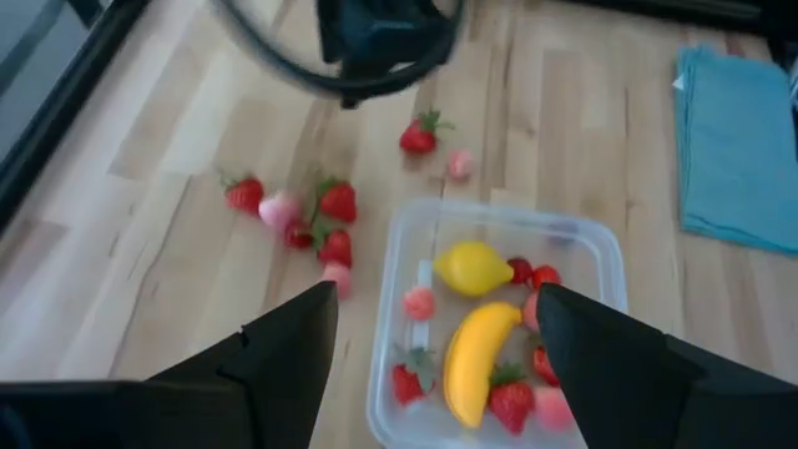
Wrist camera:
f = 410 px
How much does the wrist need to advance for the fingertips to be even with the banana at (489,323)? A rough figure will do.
16 cm or so.

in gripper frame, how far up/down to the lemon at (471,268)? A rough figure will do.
The up/down offset of the lemon at (471,268) from the tool axis, in the tool frame, is 8 cm down.

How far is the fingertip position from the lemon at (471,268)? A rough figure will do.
Approximately 21 cm.

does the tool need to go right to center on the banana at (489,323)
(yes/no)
Yes.

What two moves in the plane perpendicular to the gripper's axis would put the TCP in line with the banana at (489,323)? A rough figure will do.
It's 5 cm to the right and 12 cm down in the gripper's frame.

